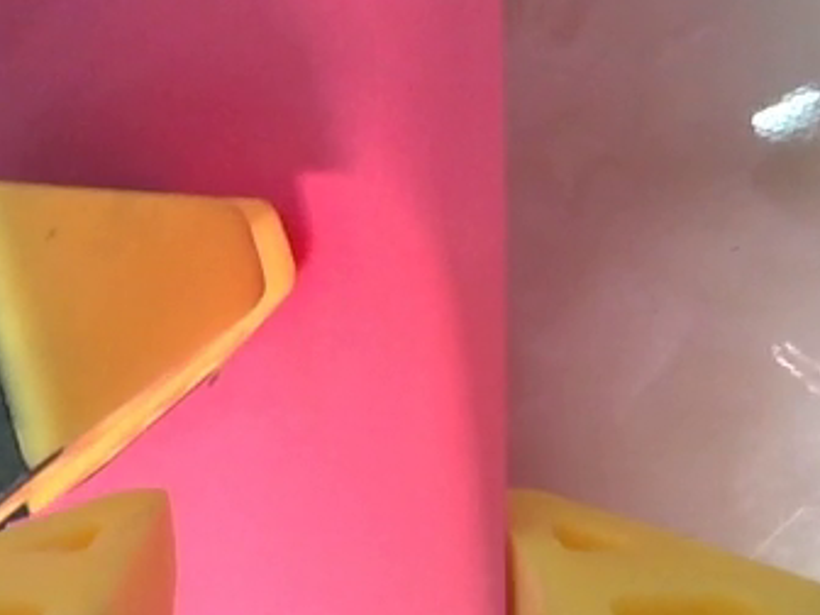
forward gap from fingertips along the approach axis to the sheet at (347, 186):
2.9 inches
